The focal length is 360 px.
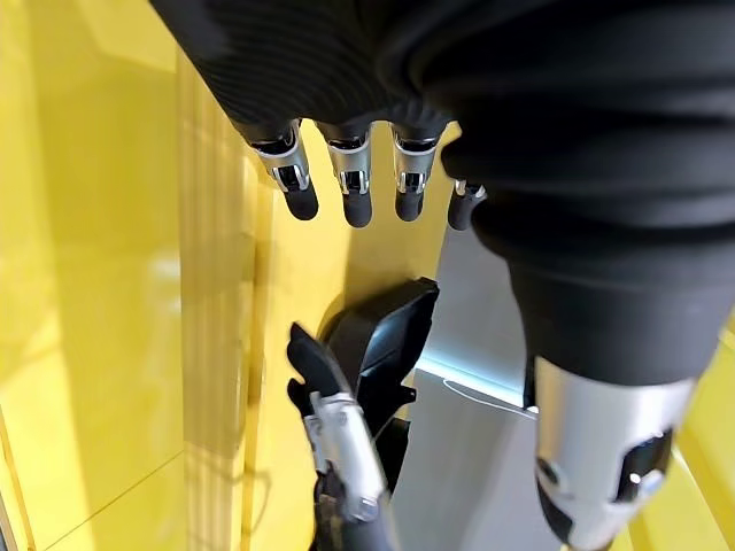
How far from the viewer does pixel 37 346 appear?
385 millimetres

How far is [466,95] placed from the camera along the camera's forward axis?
0.052 metres

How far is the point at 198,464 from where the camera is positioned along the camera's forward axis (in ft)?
0.681

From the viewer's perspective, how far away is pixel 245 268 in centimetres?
16.5

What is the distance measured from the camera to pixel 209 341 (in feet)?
0.584

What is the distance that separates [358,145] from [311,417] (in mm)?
118

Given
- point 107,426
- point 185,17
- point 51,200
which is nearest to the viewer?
point 185,17

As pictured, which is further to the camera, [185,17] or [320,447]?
[320,447]

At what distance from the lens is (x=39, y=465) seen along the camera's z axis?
416 mm

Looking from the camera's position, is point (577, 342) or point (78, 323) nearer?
point (577, 342)

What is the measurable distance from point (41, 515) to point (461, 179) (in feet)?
2.042

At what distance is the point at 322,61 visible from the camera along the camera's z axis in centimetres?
6.9

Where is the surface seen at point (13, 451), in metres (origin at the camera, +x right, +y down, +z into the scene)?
(-0.394, 0.169, 0.386)

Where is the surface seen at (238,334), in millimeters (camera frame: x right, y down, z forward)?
(-66, 19, 173)

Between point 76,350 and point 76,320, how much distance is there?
0.038m

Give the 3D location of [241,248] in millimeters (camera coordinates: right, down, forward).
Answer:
(-60, -21, 161)

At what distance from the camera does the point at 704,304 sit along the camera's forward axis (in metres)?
0.048

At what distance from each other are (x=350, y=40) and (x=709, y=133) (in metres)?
0.054

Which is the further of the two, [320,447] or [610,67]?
[320,447]

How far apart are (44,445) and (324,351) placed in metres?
0.465

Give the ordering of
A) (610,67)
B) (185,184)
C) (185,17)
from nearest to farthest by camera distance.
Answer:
(610,67) → (185,17) → (185,184)

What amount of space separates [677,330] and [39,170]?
1.613ft

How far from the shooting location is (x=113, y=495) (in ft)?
1.722
